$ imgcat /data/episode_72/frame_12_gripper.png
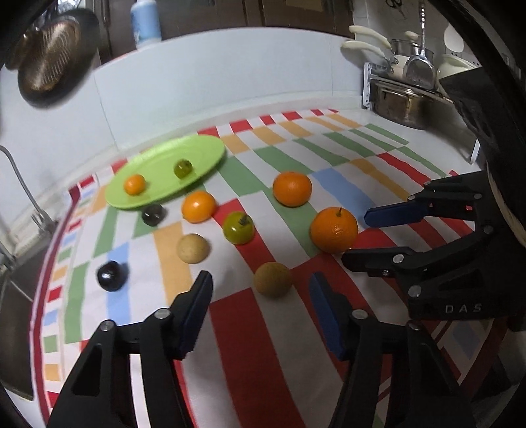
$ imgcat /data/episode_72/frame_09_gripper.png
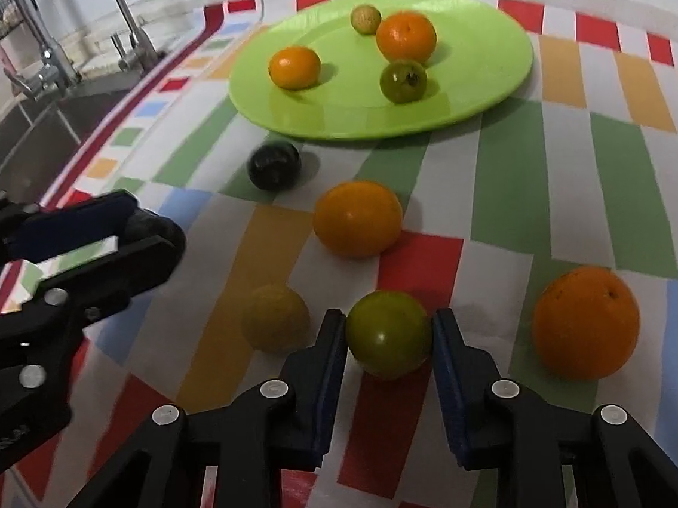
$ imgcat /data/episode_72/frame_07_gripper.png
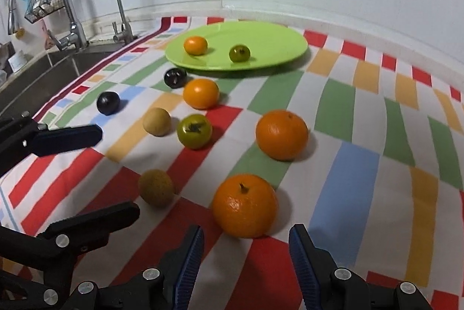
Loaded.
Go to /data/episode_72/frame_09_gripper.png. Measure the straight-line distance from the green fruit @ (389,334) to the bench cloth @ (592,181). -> Looks like 13.6cm.
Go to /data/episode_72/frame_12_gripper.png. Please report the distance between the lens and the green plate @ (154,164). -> I'd say 32.9cm.
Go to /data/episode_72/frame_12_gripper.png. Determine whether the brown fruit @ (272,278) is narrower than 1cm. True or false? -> false
